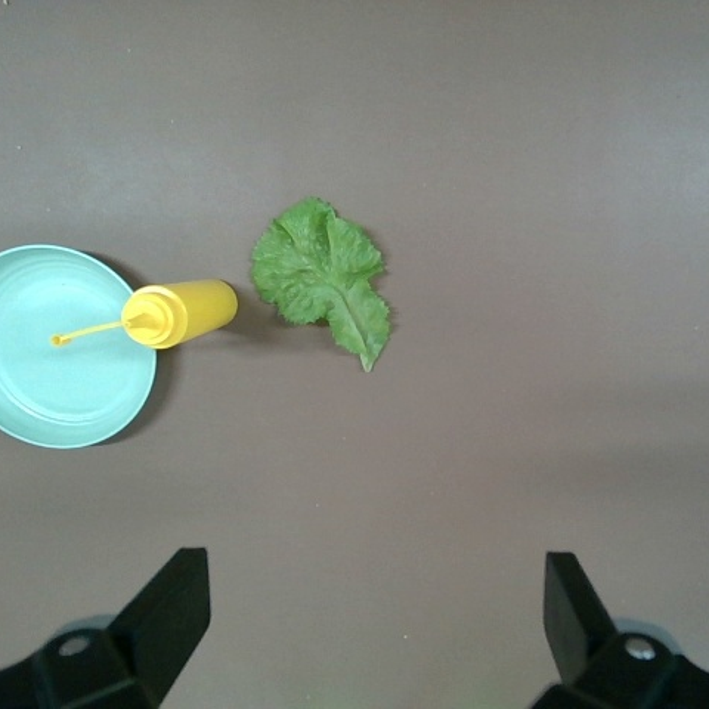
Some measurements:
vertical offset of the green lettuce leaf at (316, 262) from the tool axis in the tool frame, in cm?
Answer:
11 centimeters up.
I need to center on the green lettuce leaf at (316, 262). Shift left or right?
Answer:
Left.
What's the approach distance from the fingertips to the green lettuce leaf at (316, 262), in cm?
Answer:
40 centimeters.
